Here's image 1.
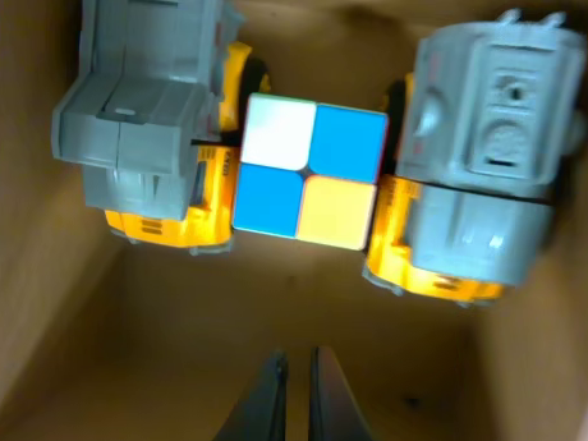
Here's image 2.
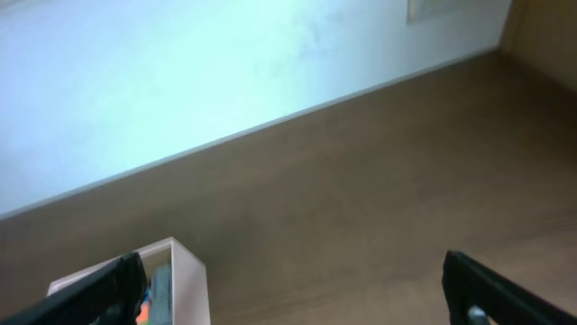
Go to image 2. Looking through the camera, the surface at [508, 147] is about 49.4 centimeters away.
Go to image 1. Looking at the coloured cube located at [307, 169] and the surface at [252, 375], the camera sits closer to the coloured cube located at [307, 169].
